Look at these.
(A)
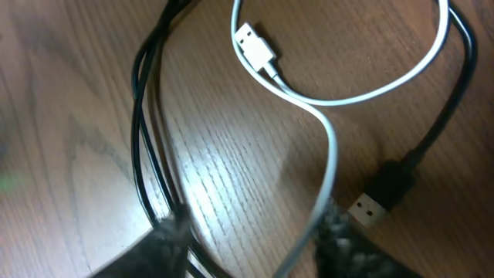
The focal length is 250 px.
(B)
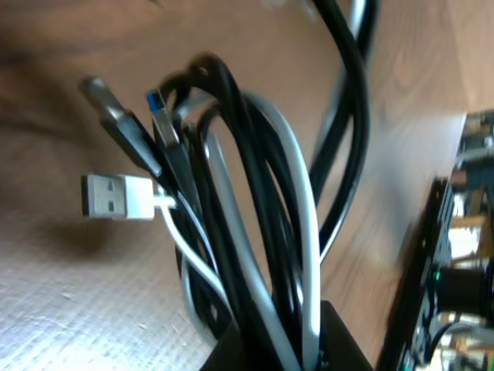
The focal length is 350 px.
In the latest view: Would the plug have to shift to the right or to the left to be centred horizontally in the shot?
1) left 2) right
2
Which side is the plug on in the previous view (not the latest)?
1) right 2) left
1
